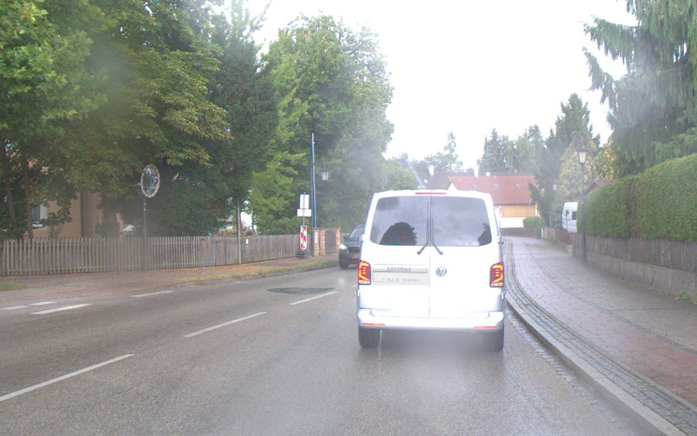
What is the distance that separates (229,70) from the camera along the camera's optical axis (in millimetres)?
23536

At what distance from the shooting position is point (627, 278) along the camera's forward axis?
18.4 meters

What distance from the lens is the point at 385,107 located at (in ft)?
177

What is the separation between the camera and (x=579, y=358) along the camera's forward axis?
8014mm

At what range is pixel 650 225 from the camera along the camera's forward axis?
1602cm

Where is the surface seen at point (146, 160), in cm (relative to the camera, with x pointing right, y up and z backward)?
(-641, 174, -2340)

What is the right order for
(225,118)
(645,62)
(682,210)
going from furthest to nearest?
(225,118) > (645,62) > (682,210)

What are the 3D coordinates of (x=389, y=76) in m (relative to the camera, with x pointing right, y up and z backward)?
(3.10, 10.14, -55.18)

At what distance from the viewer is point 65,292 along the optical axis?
54.2 feet

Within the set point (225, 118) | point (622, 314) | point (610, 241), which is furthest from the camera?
point (225, 118)

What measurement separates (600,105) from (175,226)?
1385cm

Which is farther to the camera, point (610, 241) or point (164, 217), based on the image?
point (164, 217)

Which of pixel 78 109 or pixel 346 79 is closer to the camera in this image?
pixel 78 109

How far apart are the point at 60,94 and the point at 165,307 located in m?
4.57

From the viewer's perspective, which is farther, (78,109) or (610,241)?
(610,241)

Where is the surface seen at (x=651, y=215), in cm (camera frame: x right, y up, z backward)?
(670, 6, -1601)

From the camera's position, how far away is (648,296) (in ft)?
46.3

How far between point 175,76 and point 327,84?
945 inches

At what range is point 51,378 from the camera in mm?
7550

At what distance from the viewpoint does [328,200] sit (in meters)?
42.4

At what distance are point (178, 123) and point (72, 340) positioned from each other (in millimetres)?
10398

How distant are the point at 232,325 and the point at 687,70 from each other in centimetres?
1280

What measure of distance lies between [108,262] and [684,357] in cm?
1844
